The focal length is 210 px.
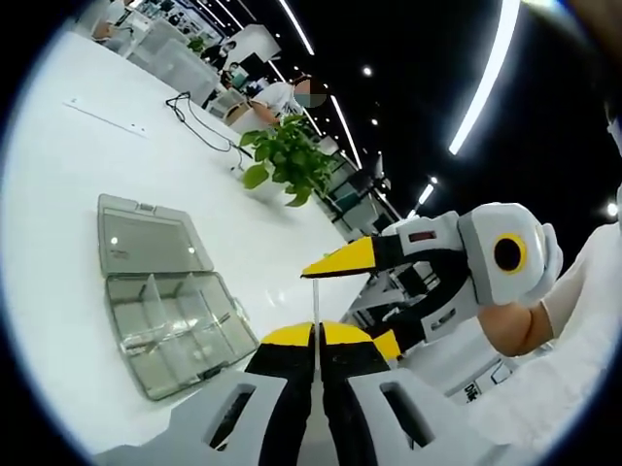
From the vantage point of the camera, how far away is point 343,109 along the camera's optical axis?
463.0 centimetres

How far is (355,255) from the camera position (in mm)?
127

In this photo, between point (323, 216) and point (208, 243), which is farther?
point (323, 216)

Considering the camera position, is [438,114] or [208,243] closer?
[208,243]

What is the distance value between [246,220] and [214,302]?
0.314 m

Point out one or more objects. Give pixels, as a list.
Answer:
- divider (314, 305)

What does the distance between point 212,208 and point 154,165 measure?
0.566ft

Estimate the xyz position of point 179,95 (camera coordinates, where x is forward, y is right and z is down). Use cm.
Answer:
(47.8, -47.6, -47.9)

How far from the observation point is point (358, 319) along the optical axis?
2895mm

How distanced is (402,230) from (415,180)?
515.5 centimetres

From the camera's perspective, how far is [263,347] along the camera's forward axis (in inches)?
3.04

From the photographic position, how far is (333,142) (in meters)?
5.326

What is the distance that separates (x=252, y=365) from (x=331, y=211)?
2277mm

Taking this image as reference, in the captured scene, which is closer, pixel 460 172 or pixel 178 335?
pixel 178 335

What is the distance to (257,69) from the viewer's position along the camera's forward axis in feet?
9.036

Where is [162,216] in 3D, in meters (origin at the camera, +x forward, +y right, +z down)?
(0.241, -0.225, -0.024)

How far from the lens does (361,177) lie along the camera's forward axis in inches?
86.54

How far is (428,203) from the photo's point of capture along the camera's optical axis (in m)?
4.672
